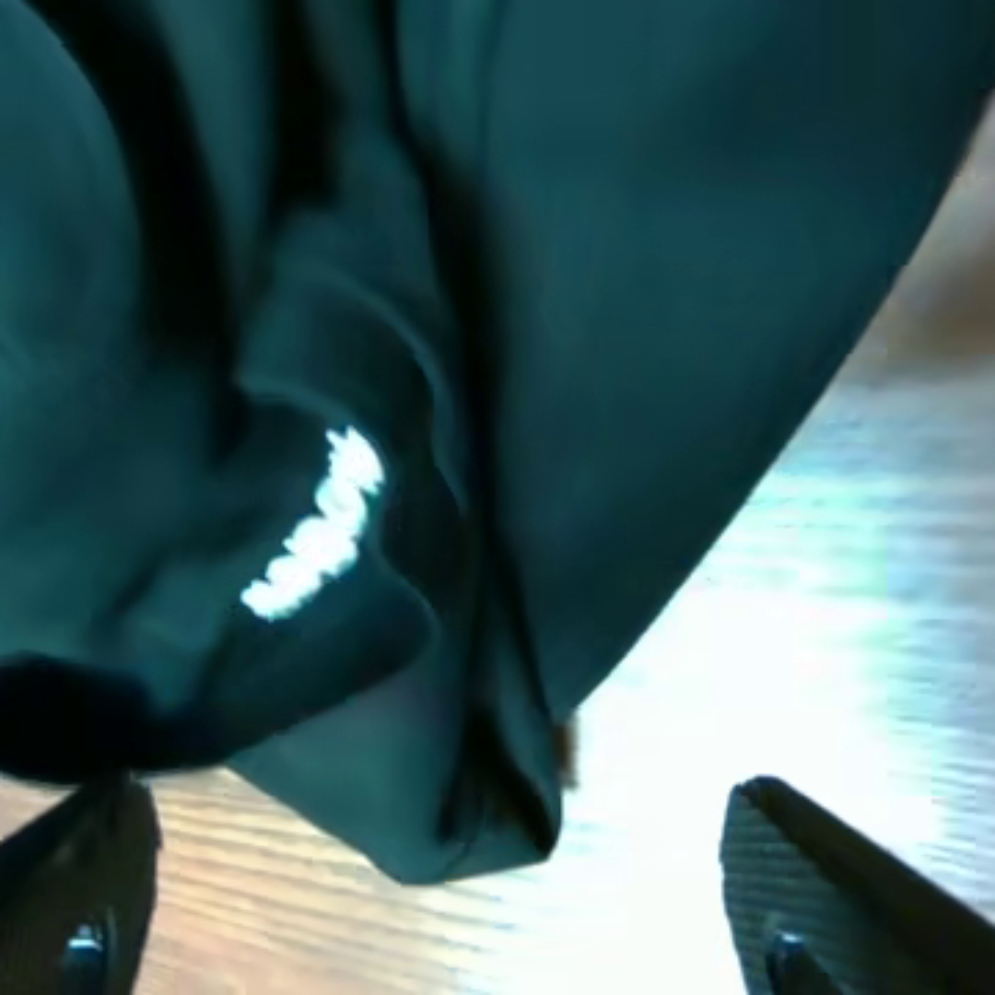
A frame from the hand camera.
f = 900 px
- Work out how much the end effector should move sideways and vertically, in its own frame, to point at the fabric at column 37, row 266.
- Move 51 millimeters left and 50 millimeters up.
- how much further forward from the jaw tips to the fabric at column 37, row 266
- The fabric at column 37, row 266 is 42 millimeters ahead.
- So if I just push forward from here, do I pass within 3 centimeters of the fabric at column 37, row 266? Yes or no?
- no
